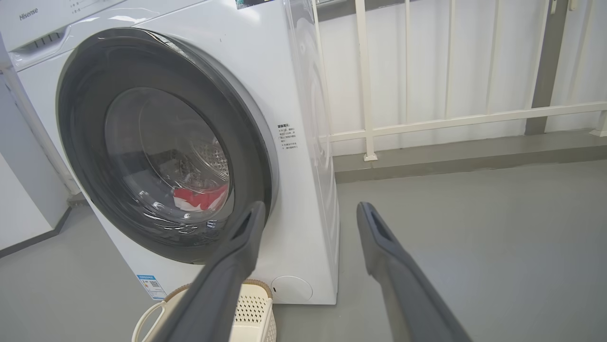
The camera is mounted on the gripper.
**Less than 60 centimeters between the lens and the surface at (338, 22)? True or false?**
False

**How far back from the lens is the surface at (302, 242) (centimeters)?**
47.7 centimeters, roughly.

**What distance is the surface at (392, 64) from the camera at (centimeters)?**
96.0 centimeters, roughly.

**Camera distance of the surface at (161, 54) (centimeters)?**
Roughly 33.1 centimeters.

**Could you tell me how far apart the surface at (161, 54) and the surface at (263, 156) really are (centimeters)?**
That's roughly 20.6 centimeters.

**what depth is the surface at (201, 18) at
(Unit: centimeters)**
34.0 centimeters from the camera.

